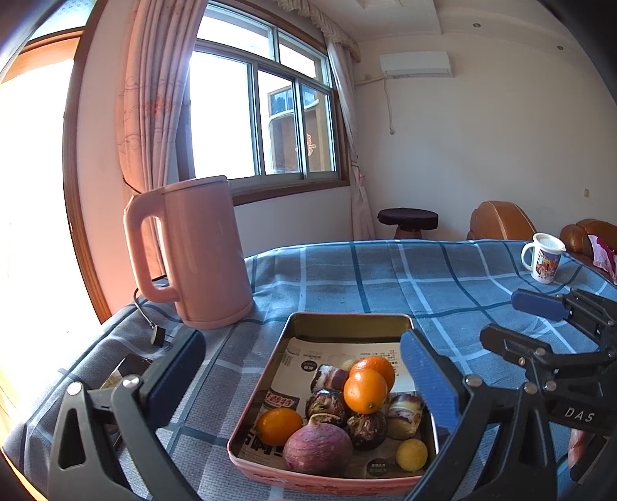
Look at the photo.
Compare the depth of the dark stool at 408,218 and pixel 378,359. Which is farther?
The dark stool at 408,218
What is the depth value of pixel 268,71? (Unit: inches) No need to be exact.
52 inches
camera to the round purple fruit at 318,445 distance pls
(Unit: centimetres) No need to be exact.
12 centimetres
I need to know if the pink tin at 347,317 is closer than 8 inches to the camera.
No
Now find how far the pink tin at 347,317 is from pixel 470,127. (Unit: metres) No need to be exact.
2.61 metres
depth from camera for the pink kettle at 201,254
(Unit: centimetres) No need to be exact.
32 centimetres
